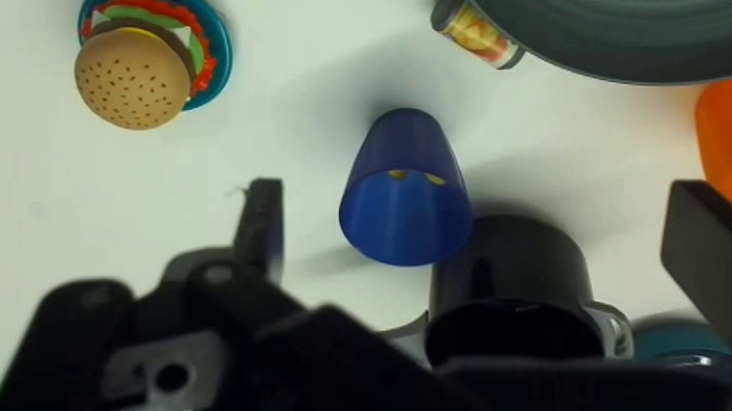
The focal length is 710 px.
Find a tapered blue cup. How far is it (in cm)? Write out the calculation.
Location: (406, 213)
Edge pixels: (378, 118), (419, 264)
Size in pixels = sqrt((419 - 378)^2 + (264 - 118)^2) = 152 px
True size ≈ 9.4 cm
Depth = focal length * true size / size in pixels = 710 * 9.4 / 152 = 43.9 cm
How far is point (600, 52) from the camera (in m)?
0.365
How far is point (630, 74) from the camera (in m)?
0.361
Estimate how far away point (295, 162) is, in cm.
50.0
